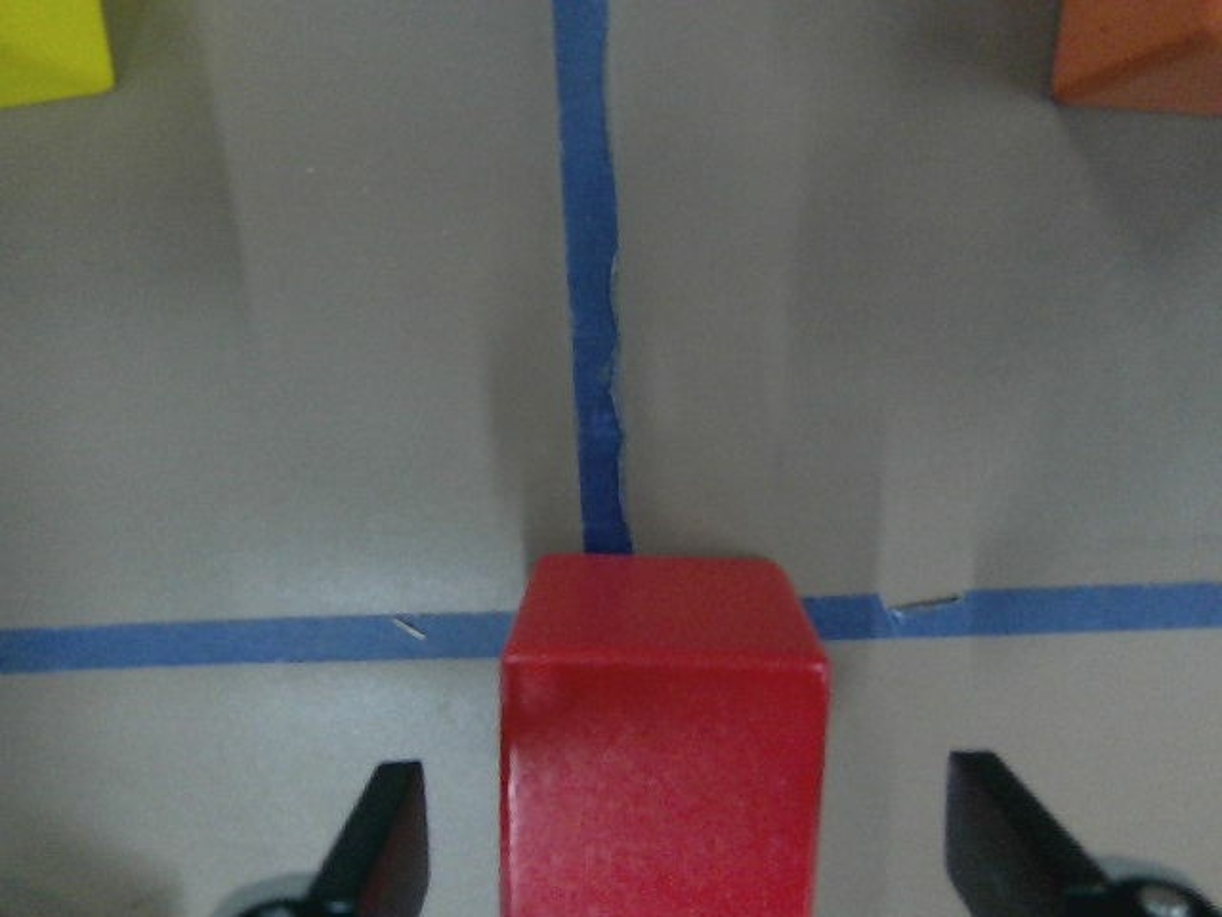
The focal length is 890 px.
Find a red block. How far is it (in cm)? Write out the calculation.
Location: (663, 679)
Edges: (503, 736), (823, 736)
Apparent size = 823 - 503 = 320 px
Real size: about 4.7 cm
Depth = focal length * real size / apparent size = 890 * 4.7 / 320 = 13.1 cm
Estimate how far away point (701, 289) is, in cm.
16.7
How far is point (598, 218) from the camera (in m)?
0.165
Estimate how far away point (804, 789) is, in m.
0.131
